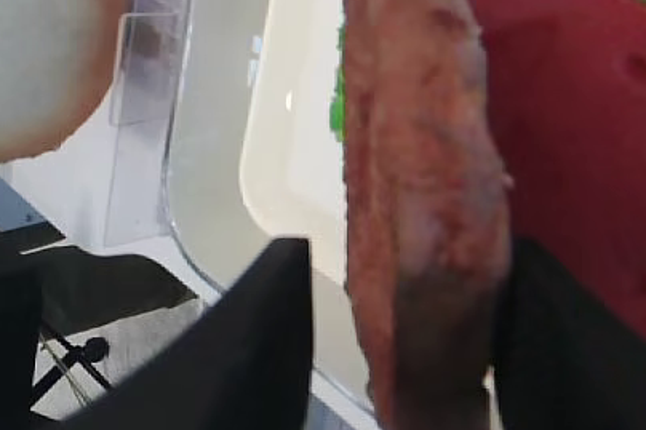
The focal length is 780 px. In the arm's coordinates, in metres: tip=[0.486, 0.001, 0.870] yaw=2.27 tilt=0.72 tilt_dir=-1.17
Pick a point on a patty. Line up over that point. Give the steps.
Patty: at (422, 234)
Where the gripper would land: (401, 288)
Error right in the picture ~ 0.012 m
Error up in the picture ~ 0.014 m
Picture right, in the arm's axes = (cos(yaw), sin(yaw)) = (cos(2.27), sin(2.27)) = (-0.644, 0.765)
Picture up, in the arm's axes = (-sin(yaw), cos(yaw)) = (-0.765, -0.644)
Move = error right * picture right + error up * picture up = 0.012 * (-0.644, 0.765) + 0.014 * (-0.765, -0.644) = (-0.018, 0.000) m
New position = tip + move = (0.486, 0.001) + (-0.018, 0.000) = (0.468, 0.001) m
Distance to move = sqrt((-0.018)**2 + 0.000**2) = 0.018 m
Lined up before moving (within 0.02 m)? 0.018 < 0.02, so yes
